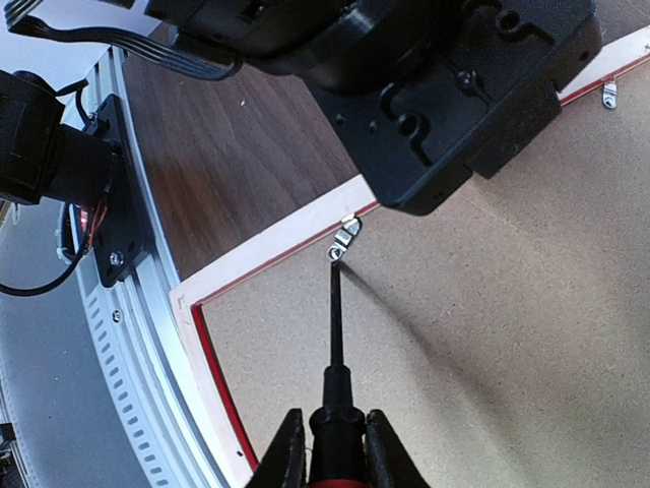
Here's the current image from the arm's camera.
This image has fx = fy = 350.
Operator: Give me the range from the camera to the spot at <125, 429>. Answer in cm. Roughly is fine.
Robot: 22 centimeters
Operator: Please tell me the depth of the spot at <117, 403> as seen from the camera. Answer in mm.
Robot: 231 millimeters
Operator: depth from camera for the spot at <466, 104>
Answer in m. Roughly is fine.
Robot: 0.06 meters
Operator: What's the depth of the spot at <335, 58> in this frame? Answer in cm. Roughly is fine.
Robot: 6 centimeters
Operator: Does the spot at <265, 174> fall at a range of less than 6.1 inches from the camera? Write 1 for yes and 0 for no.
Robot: 0
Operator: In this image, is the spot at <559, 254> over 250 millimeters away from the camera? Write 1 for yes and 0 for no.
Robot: 0
